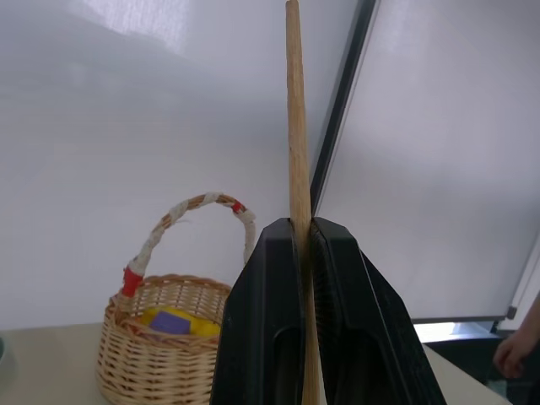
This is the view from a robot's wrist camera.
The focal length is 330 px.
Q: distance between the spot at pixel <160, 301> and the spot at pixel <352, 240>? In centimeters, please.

50.0cm

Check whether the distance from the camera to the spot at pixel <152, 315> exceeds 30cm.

Yes

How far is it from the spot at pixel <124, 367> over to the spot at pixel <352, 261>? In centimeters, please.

38.7cm

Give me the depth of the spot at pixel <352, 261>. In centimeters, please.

6.9cm

